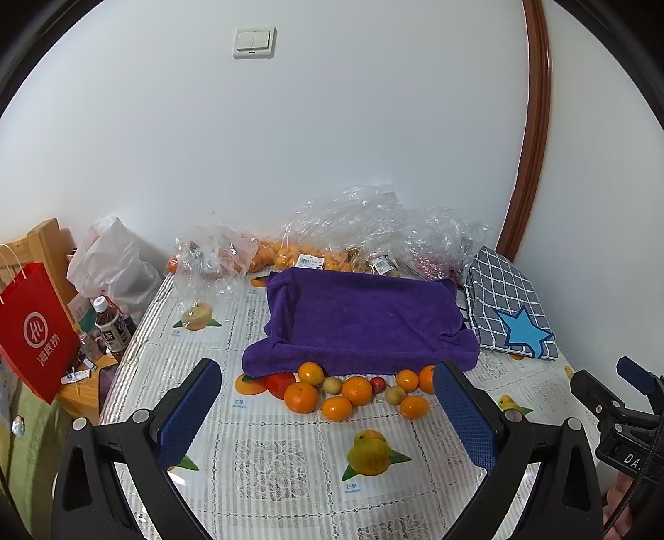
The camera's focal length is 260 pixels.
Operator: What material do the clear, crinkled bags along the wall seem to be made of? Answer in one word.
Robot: Plastic
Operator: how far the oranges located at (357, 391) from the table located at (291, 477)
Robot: 0.13m
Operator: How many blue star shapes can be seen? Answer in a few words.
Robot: Just one blue star.
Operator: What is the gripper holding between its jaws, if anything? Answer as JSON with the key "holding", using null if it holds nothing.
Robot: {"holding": null}
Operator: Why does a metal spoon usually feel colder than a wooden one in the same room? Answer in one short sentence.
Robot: Metal conducts heat away from your hand faster than wood does.
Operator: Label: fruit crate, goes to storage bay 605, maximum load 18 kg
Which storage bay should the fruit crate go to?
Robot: The fruit crate should go to storage bay 605.
